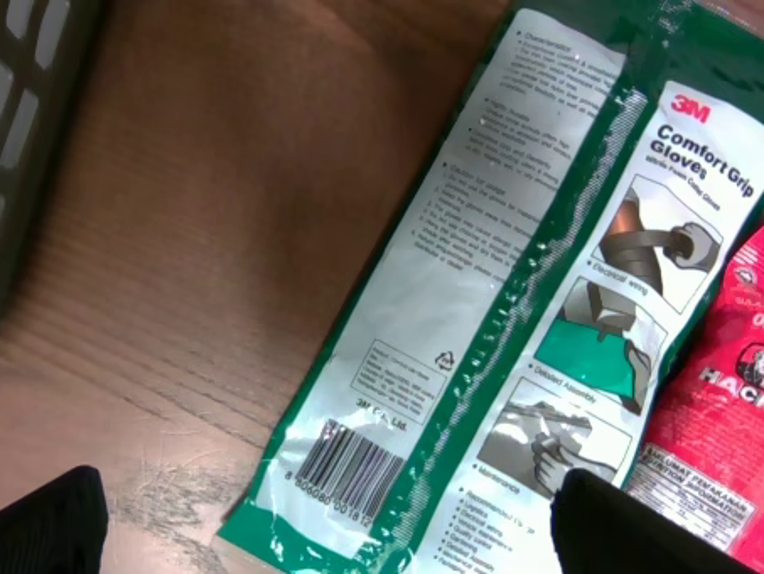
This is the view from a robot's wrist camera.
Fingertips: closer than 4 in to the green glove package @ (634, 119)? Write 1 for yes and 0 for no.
0

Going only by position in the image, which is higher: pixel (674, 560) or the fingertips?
the fingertips

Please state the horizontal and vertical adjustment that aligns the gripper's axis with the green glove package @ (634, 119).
right 5.1 in, up 1.7 in

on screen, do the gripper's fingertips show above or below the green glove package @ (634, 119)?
below

